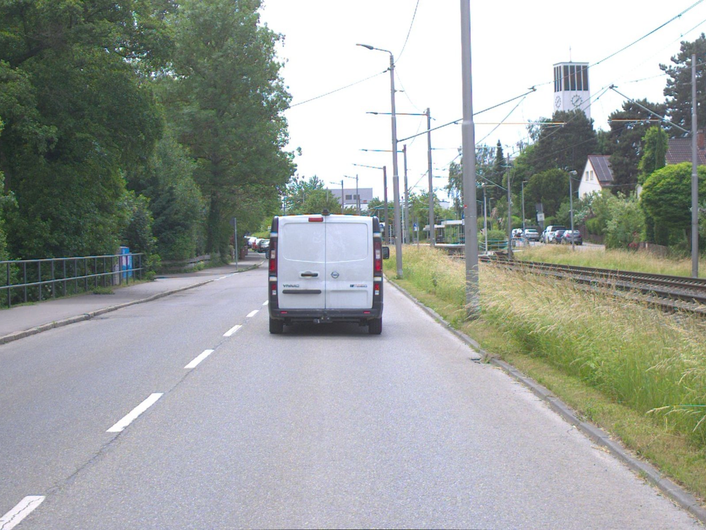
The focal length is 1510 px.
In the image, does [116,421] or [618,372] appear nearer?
[116,421]

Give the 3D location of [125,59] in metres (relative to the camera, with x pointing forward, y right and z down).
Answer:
(50.45, -7.59, -6.80)

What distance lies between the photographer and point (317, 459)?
10731 mm

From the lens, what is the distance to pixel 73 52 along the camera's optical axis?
1781 inches

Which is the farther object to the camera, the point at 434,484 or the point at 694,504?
the point at 434,484

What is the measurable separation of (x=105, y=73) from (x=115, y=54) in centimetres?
87

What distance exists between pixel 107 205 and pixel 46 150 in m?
3.32

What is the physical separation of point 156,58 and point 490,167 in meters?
24.2

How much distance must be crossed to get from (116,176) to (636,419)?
42.9m

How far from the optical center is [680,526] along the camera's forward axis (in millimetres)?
8292

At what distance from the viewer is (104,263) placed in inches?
2082

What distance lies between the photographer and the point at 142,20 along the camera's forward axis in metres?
44.8

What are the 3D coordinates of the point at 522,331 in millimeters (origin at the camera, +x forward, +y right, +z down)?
(19443, 2176, 849)

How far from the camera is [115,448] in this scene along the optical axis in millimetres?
11186

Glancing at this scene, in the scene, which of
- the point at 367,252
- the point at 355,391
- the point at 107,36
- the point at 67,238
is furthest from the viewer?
the point at 67,238

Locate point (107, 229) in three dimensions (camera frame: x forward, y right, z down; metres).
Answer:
(52.65, -8.53, -1.24)

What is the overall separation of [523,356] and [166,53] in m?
31.1

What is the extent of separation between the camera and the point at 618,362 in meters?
14.4

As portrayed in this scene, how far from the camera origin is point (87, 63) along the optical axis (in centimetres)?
5078

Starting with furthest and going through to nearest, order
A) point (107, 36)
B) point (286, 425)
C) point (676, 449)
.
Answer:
1. point (107, 36)
2. point (286, 425)
3. point (676, 449)

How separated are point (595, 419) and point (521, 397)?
224 cm

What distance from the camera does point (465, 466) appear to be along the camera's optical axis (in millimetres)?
10492

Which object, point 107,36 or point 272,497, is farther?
point 107,36
